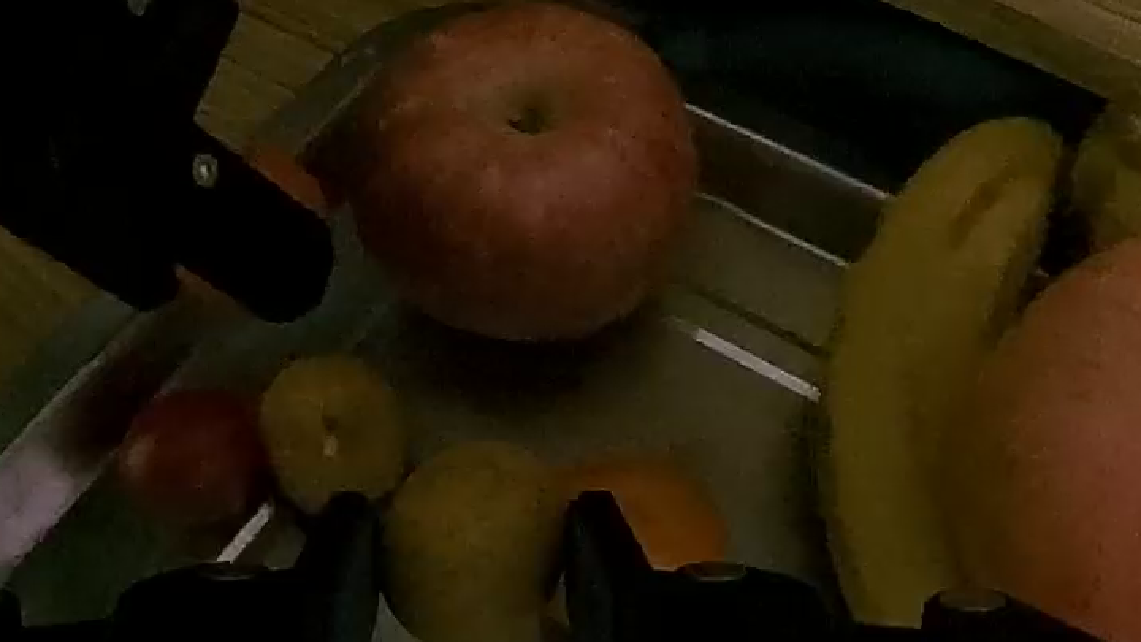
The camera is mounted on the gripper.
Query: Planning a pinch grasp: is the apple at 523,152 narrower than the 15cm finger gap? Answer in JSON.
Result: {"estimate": true}
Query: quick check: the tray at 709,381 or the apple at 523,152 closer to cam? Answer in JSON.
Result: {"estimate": "apple"}
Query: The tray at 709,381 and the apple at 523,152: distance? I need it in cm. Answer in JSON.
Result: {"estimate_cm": 6.6}
